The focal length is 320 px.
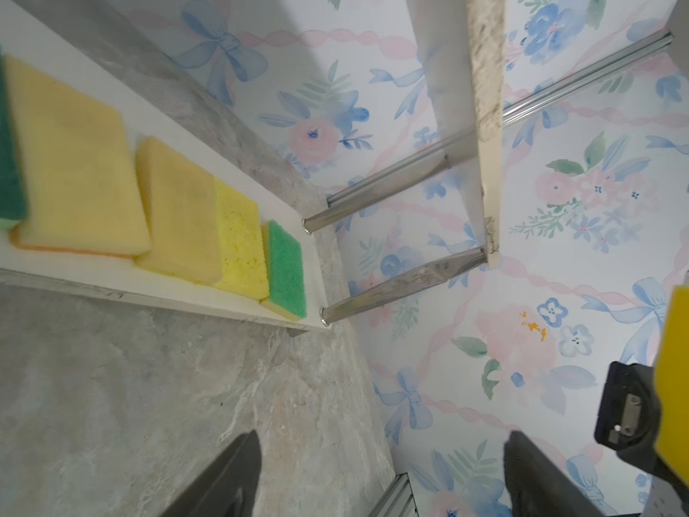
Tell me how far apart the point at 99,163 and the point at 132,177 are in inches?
0.89

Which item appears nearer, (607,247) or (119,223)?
(119,223)

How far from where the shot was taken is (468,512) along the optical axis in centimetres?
69.5

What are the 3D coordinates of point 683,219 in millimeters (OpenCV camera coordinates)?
(745, -80, 621)

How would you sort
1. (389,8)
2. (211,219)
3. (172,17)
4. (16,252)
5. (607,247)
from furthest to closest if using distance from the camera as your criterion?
(607,247)
(389,8)
(172,17)
(211,219)
(16,252)

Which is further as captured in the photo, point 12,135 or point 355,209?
point 355,209

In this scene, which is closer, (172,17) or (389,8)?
(172,17)

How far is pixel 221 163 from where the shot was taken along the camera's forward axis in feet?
1.405

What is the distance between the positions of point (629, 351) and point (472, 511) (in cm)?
48.3

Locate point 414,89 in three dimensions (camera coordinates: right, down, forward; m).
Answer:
(0.162, -0.358, 0.723)

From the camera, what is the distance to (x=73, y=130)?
0.821 feet

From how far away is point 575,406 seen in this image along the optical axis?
0.641 meters

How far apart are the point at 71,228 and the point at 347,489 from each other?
518mm

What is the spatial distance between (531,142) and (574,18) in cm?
25.5

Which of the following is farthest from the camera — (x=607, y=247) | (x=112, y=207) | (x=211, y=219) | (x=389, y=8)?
(x=607, y=247)

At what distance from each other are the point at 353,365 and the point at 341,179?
19.59 inches

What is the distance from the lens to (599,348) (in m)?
0.643

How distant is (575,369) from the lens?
656 millimetres

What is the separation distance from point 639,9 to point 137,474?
1.133 meters

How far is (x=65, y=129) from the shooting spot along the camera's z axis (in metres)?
0.245

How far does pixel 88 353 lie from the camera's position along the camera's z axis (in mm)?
288

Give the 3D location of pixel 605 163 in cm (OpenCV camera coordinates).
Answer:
(64.2, -21.8, 72.0)

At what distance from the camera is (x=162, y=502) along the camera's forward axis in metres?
0.291
